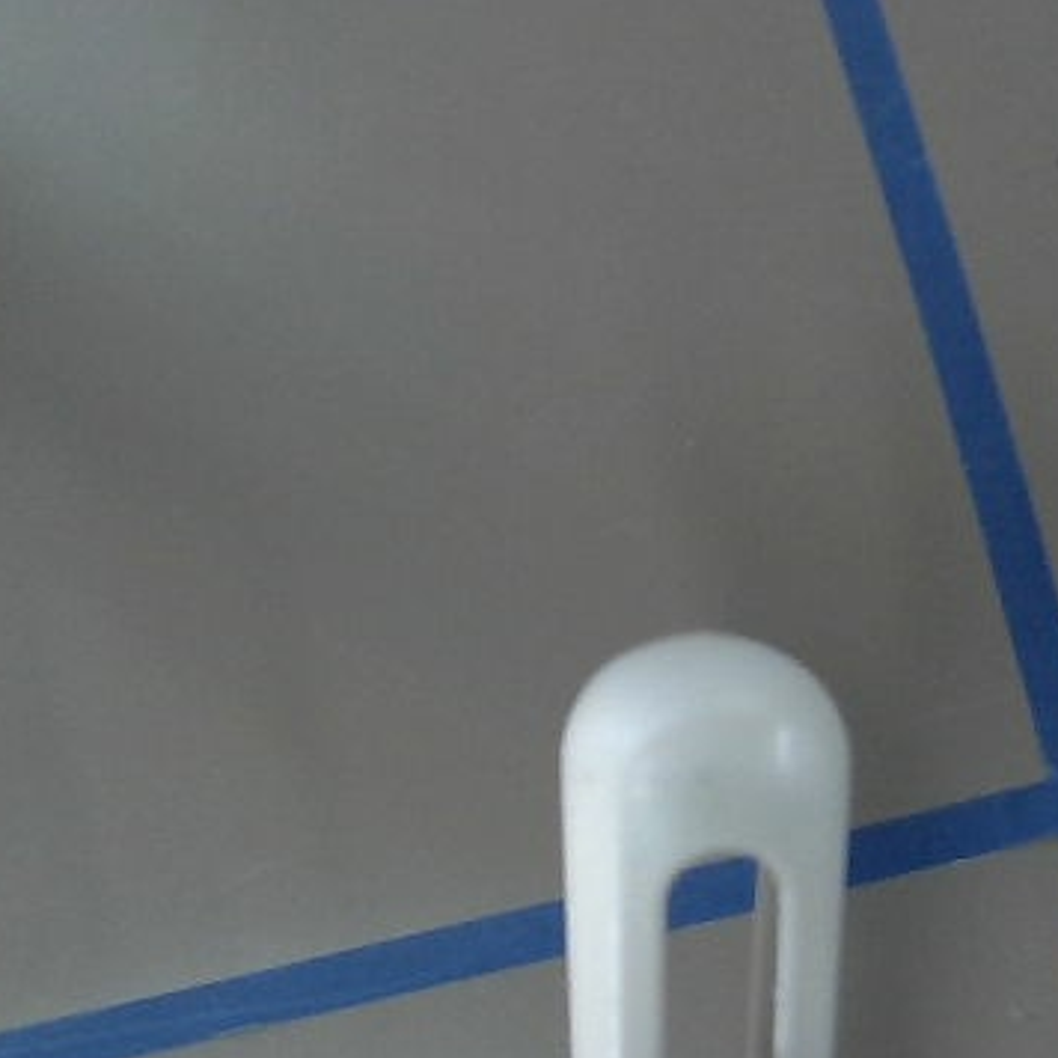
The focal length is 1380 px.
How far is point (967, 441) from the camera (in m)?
0.25
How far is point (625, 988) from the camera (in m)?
0.13
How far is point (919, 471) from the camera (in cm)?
24.8
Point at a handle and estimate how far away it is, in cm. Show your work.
Position in the image: (705, 744)
Endpoints: (572, 1026), (833, 1026)
Size in the image = 833 − 572 = 261 px
Real size ≈ 2.5 cm
Depth = focal length × real size ÷ size in the image = 1380 × 2.5 ÷ 261 = 13.2 cm
